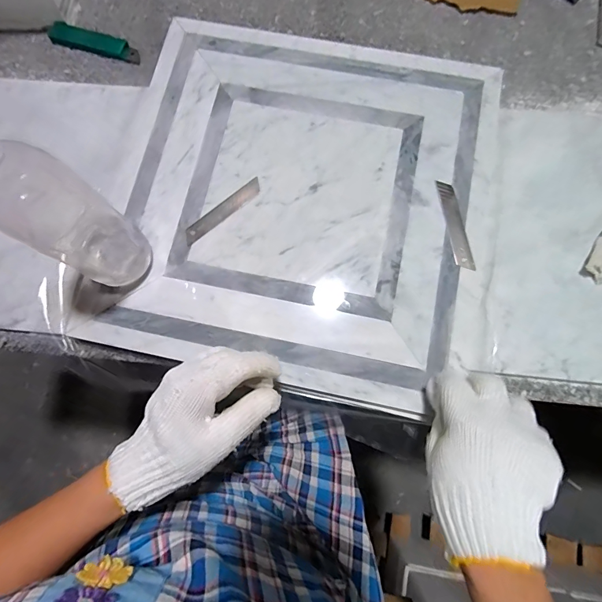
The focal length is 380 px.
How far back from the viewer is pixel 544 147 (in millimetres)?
429

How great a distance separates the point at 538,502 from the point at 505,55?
20.04 inches

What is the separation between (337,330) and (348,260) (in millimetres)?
75

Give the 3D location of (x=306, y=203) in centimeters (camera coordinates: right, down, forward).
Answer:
(0.6, -10.6, 40.9)

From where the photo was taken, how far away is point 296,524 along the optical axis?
1.281 feet

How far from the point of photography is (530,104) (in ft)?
1.499

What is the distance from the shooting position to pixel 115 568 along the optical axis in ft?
0.676

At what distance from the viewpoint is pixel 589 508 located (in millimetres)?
1200

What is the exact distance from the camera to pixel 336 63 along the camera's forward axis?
17.59 inches

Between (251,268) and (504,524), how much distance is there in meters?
0.299

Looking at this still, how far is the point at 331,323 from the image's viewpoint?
0.380m

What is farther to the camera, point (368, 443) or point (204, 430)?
point (368, 443)

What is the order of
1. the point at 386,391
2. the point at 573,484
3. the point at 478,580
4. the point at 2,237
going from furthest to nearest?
the point at 573,484, the point at 2,237, the point at 386,391, the point at 478,580

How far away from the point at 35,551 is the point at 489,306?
0.432 metres

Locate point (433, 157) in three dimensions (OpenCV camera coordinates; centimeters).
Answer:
(14.7, -16.0, 42.0)

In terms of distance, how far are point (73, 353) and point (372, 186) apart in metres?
0.368

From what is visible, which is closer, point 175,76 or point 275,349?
point 275,349

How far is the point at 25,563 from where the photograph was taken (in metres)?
0.252

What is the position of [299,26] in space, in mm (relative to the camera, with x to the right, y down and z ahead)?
(-2, -357, 491)

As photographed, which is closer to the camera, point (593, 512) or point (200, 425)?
point (200, 425)

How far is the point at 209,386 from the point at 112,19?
1.711ft

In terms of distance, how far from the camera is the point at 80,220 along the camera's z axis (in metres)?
0.351

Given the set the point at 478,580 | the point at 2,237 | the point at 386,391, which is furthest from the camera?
the point at 2,237
